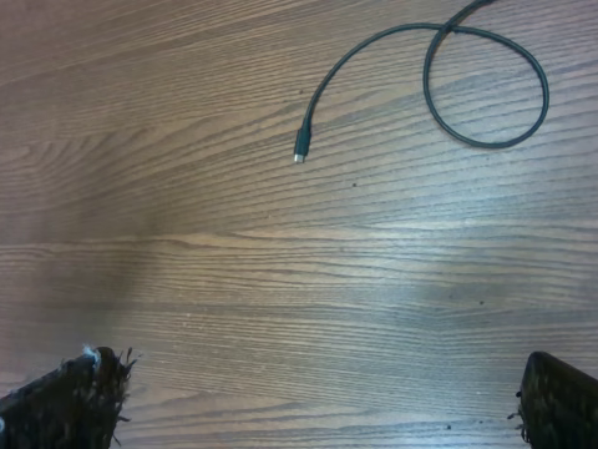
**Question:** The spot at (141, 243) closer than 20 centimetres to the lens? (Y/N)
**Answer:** N.

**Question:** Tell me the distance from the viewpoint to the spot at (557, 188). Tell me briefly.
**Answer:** The spot at (557, 188) appears at a camera distance of 29.9 centimetres.

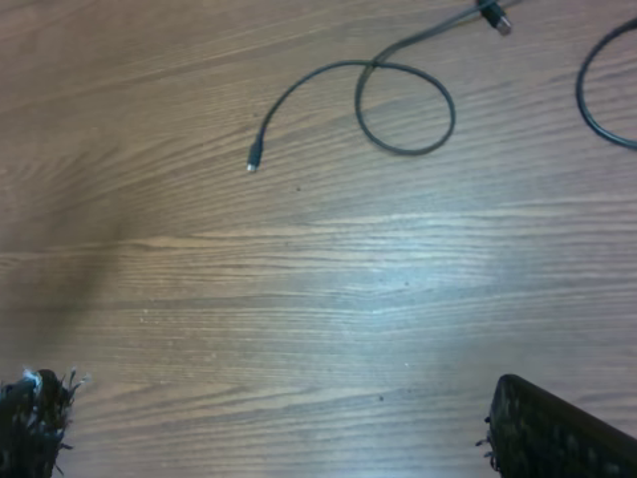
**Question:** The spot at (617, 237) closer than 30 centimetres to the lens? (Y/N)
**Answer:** N.

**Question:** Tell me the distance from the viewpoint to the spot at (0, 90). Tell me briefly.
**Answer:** The spot at (0, 90) appears at a camera distance of 59.2 centimetres.

